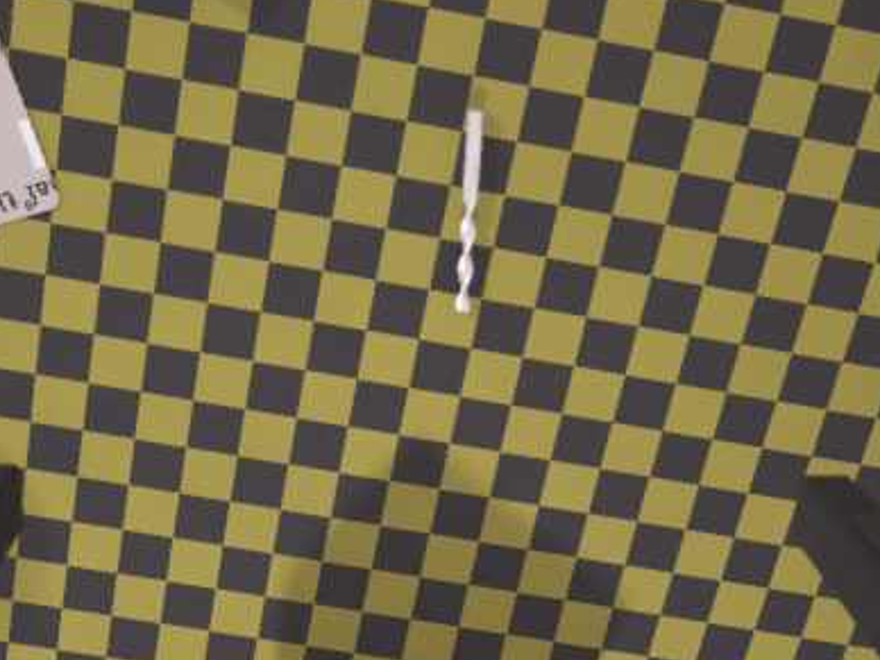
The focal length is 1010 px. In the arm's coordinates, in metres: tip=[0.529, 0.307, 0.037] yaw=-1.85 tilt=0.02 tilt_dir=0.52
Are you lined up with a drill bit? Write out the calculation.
Drill bit: at (470, 202)
Going straight down, the gripper lands at: (397, 249)
Offset right in the picture ≈ 0.017 m
Offset up in the picture ≈ 0.013 m
Picture right, in the arm's axes = (cos(yaw), sin(yaw)) = (cos(-1.85), sin(-1.85)) = (-0.276, -0.961)
Picture up, in the arm's axes = (-sin(yaw), cos(yaw)) = (0.961, -0.276)
Move = offset right × picture right + offset up × picture up = 0.017 × (-0.276, -0.961) + 0.013 × (0.961, -0.276) = (0.008, -0.020) m
New position = tip + move = (0.529, 0.307) + (0.008, -0.020) = (0.537, 0.287) m
Distance to move = √(0.008² + (-0.020)²) = 0.022 m
Lined up (within 0.02 m)? 0.022 ≥ 0.02, so no
